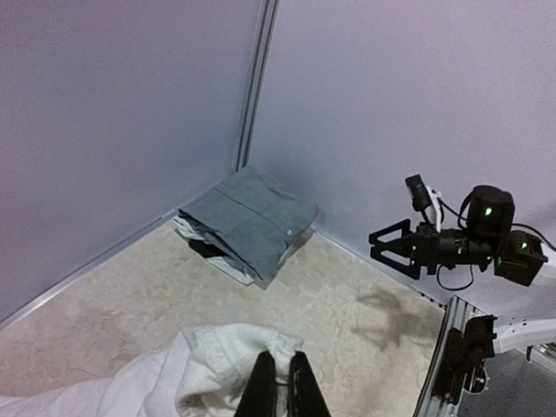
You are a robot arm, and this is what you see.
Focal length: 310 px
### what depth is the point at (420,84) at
568 mm

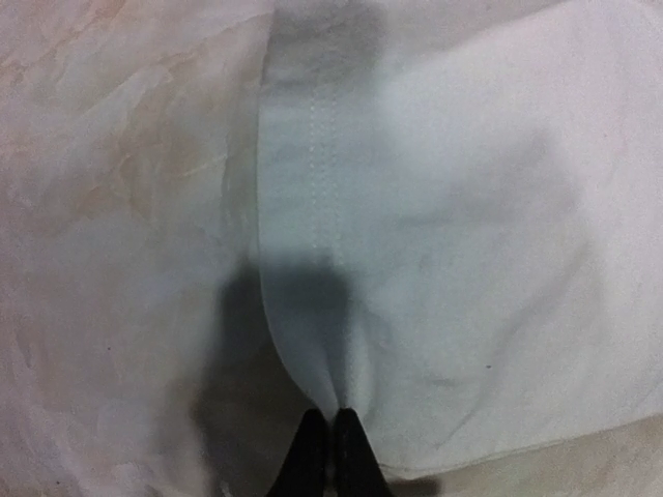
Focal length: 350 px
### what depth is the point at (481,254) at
94 mm

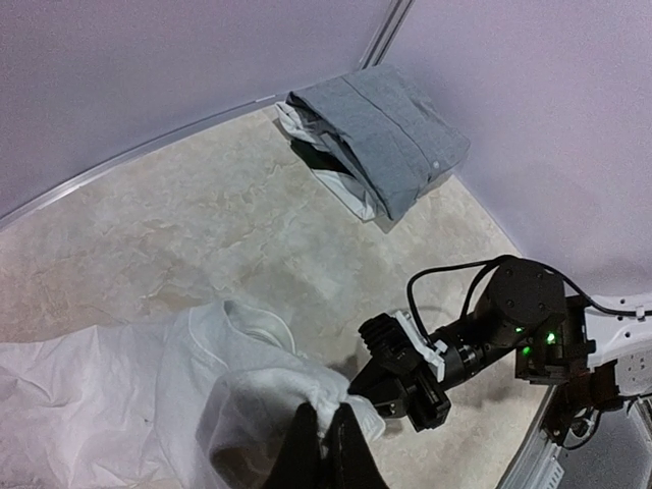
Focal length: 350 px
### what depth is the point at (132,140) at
441 mm

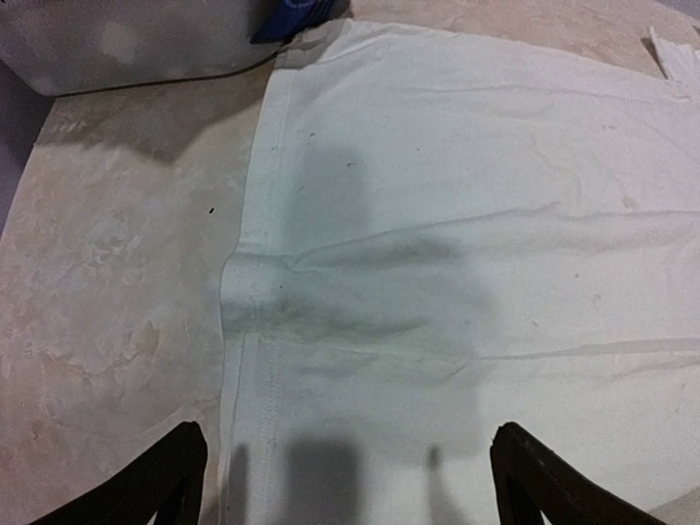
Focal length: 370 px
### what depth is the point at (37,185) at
235 mm

